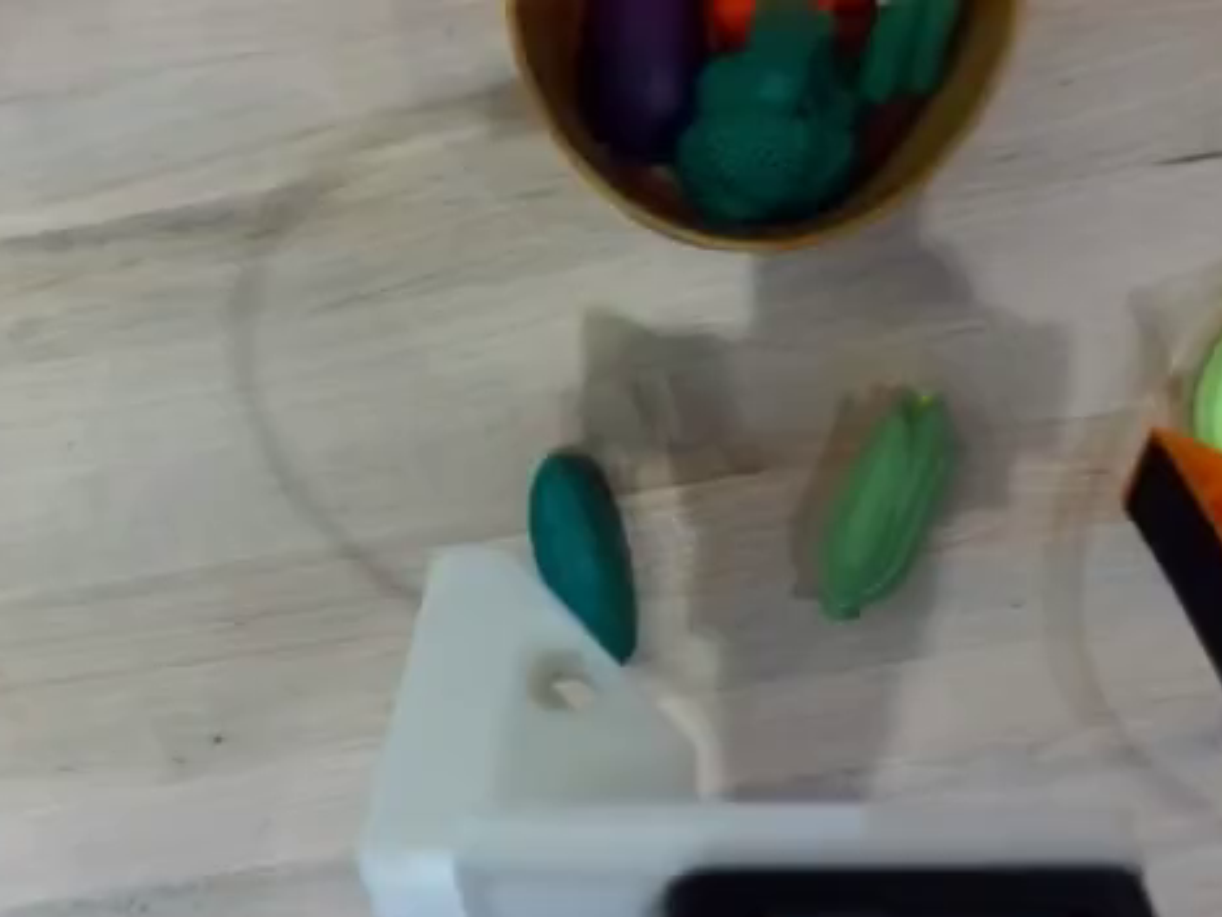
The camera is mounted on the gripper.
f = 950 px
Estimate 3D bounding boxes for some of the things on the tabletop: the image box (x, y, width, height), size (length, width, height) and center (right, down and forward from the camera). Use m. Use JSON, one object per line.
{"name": "dark green toy cucumber", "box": [821, 393, 133, 227], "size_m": [0.089, 0.033, 0.030], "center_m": [0.104, 0.018, 0.359]}

